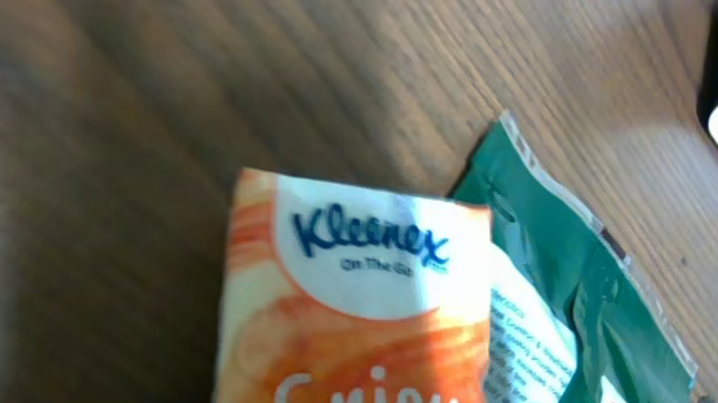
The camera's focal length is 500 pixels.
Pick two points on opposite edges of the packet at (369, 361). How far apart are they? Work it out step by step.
Real size: about 4.5 cm
Edge pixels: (218, 361), (485, 361)
Apparent size = 485 - 218 = 267 px
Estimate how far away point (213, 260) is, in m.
0.10
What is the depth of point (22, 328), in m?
0.09
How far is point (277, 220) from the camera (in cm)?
8.0
